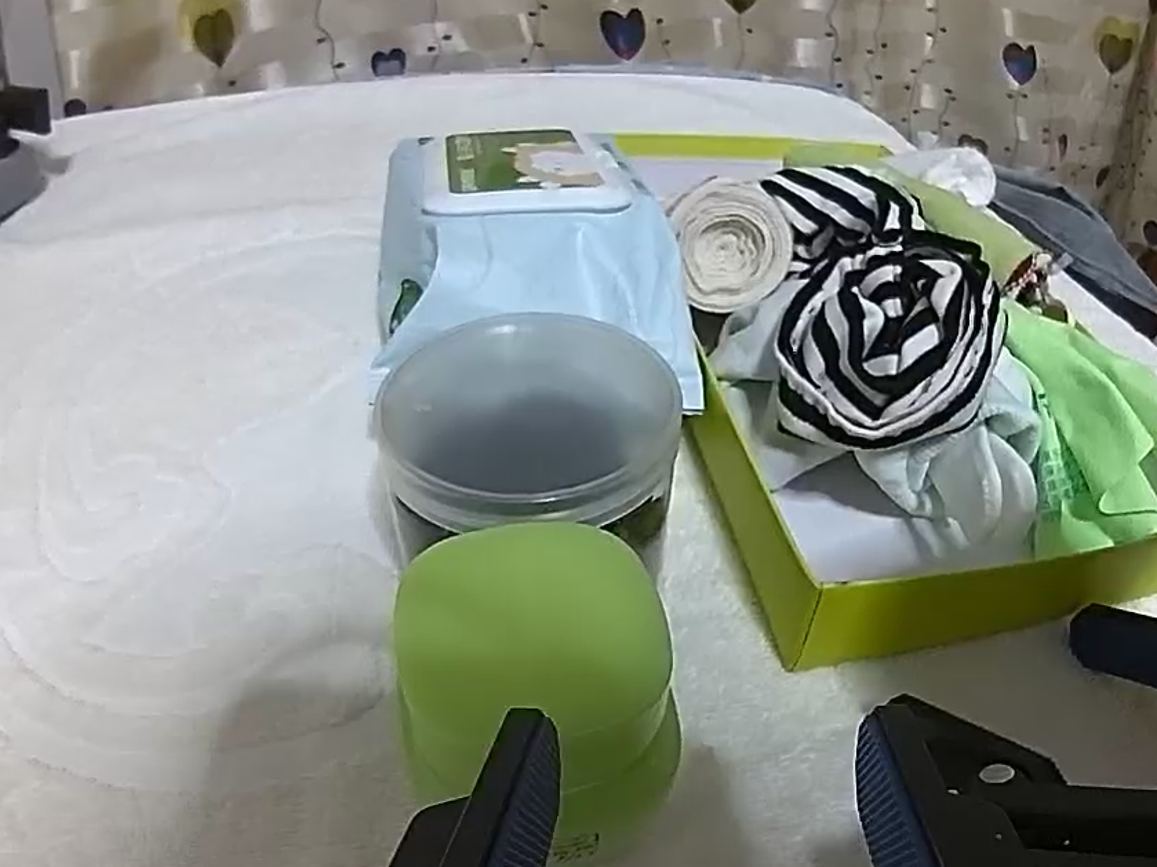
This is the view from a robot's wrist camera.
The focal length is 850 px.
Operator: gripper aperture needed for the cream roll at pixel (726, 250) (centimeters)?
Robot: approx. 3.6 centimeters
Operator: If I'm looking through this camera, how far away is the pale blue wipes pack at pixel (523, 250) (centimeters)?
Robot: approx. 22.8 centimeters
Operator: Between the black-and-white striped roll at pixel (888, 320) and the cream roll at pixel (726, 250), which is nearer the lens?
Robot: the black-and-white striped roll
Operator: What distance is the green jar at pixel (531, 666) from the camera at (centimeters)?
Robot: approx. 13.6 centimeters
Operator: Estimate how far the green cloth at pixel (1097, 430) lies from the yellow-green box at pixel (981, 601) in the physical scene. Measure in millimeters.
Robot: approx. 78 millimeters
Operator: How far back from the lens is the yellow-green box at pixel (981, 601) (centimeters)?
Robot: approx. 21.4 centimeters
